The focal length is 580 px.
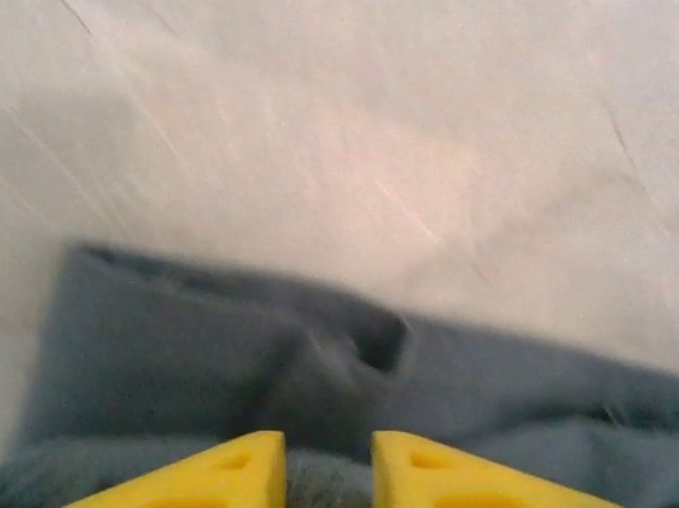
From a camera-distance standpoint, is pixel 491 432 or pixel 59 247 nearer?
pixel 59 247

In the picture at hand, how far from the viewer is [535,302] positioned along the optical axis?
185 mm

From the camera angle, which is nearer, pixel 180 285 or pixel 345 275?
pixel 180 285

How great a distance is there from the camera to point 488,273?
17.5 centimetres

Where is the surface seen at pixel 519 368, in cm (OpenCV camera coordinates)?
(5.5, 3.5, 17.8)

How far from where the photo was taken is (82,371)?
117 millimetres

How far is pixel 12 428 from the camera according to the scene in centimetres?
12.4

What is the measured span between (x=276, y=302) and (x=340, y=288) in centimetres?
1.9

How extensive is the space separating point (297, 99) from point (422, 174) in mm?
41

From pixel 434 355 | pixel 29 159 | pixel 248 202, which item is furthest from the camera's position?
pixel 434 355

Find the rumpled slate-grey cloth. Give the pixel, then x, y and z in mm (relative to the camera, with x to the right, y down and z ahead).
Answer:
(202,332), at (-29, 17, 122)

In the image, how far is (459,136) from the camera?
0.530 ft

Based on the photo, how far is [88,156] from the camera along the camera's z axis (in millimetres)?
121

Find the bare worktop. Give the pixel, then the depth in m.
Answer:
(378,83), 0.148 m

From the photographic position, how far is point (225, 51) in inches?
5.11

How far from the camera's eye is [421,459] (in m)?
0.081

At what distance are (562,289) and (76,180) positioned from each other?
0.489 feet

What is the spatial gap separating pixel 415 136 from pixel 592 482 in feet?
0.384

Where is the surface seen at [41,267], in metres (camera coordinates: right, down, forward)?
(-0.064, 0.003, 0.121)
